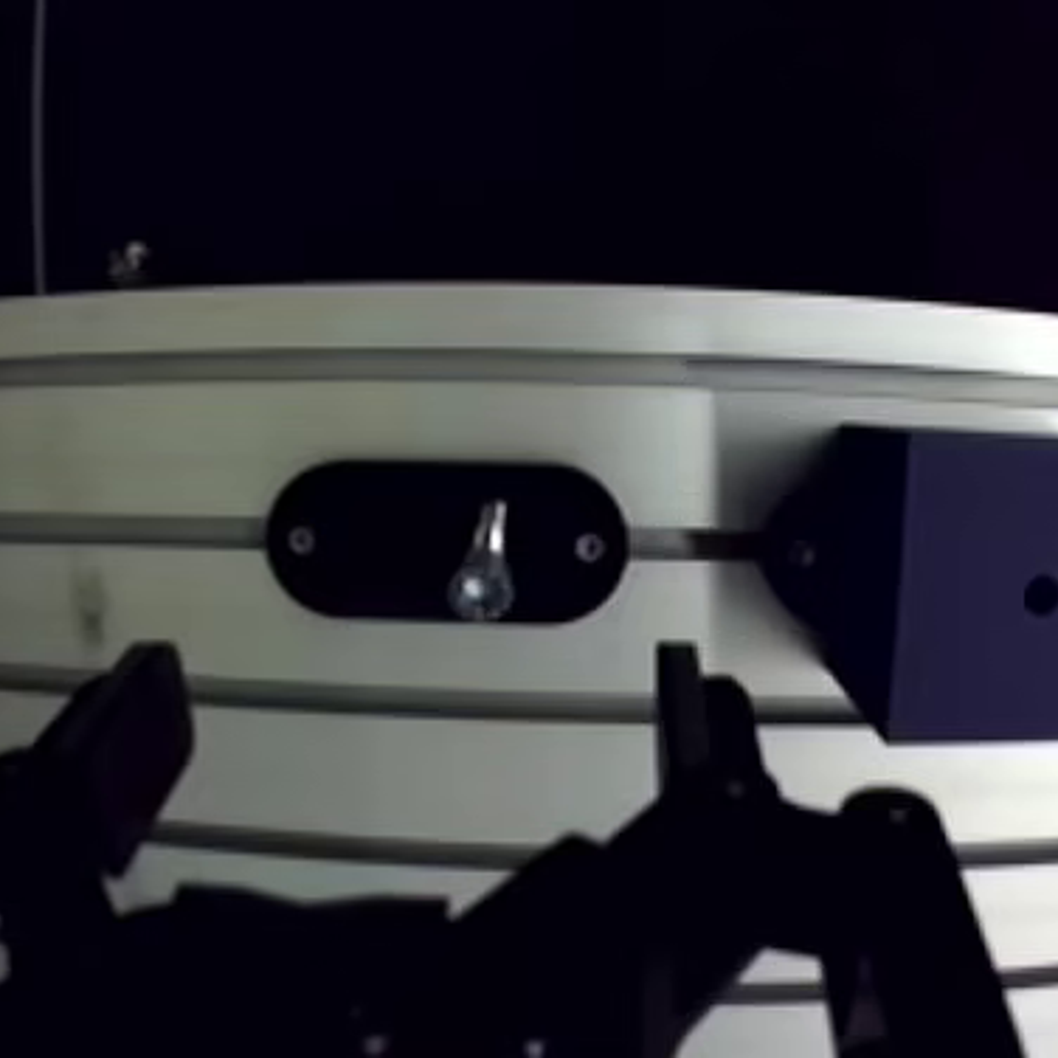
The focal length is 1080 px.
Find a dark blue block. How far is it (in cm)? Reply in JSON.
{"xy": [963, 544], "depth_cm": 24.4}
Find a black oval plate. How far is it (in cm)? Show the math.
Location: (372, 519)
Opposite edges: (265, 537), (625, 547)
Size in pixels = sqrt((625 - 265)**2 + (547 - 537)**2) = 360 px
Actual size ~ 10.4 cm
Depth = focal length * actual size / size in pixels = 1080 * 10.4 / 360 = 31.2 cm
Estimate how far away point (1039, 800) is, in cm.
32.8
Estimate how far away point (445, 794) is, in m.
0.325
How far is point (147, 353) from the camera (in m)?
0.303
